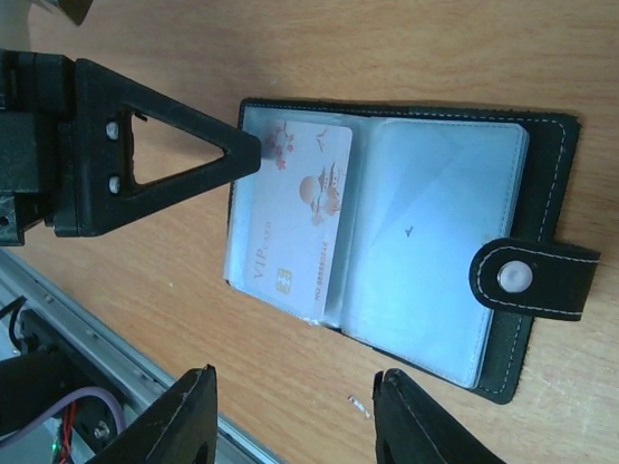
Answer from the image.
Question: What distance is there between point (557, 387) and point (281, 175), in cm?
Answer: Roughly 14.0 cm

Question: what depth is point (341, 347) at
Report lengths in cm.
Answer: Roughly 21.1 cm

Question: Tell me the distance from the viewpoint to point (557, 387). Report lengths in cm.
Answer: Roughly 15.4 cm

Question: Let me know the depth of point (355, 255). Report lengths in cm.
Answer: Roughly 19.1 cm

